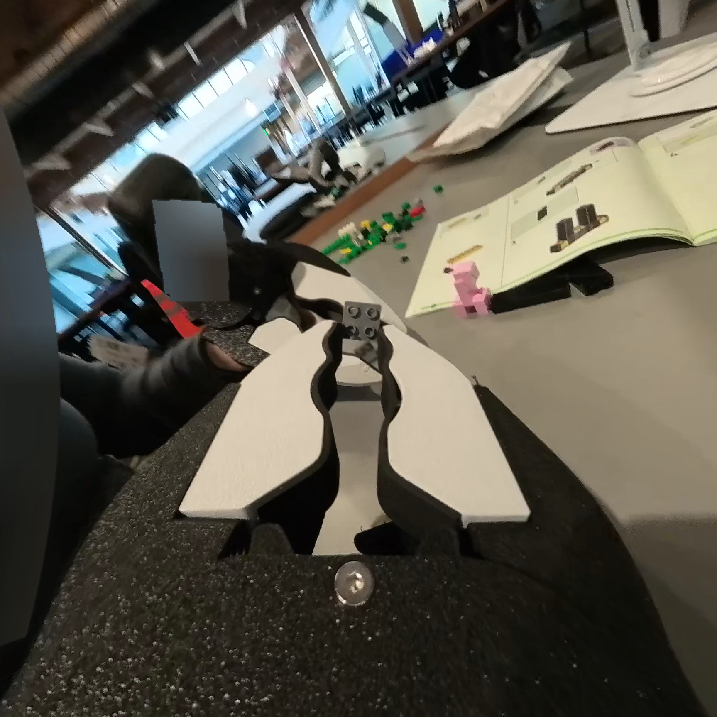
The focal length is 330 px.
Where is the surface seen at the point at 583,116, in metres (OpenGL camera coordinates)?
(0.270, 0.291, -0.397)

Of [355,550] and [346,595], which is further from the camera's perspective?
[355,550]

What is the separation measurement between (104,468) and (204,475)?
0.309 m

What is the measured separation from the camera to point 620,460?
139 mm

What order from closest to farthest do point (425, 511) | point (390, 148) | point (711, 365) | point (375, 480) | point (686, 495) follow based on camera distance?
point (425, 511) → point (686, 495) → point (711, 365) → point (375, 480) → point (390, 148)

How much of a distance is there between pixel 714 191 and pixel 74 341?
405.4 centimetres

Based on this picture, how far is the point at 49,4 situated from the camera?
323.5 cm

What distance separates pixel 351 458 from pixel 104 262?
5949 millimetres

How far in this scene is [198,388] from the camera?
33.8 centimetres

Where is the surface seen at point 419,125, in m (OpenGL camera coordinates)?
(0.156, 0.605, -0.854)

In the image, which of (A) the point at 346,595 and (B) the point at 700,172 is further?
(B) the point at 700,172

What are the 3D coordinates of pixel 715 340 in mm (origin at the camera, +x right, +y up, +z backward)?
(161, 8, -152)

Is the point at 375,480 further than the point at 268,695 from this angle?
Yes

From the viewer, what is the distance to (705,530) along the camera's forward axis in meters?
0.113

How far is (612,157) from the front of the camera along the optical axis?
273 mm

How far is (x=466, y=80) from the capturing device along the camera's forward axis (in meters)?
3.268

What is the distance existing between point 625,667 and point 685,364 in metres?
0.161

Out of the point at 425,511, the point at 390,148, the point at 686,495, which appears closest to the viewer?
the point at 425,511

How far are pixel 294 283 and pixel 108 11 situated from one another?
17.197 ft

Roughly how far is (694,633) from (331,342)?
0.139 m

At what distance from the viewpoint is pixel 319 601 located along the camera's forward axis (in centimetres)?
4.8

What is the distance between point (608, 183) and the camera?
251 mm

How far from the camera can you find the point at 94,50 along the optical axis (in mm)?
3490
